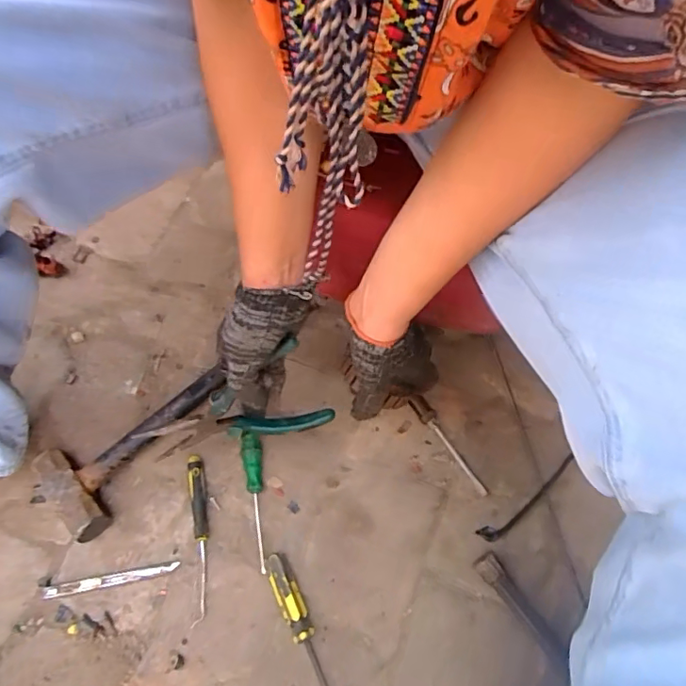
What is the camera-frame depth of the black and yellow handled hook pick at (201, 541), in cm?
55.1
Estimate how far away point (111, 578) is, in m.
0.531
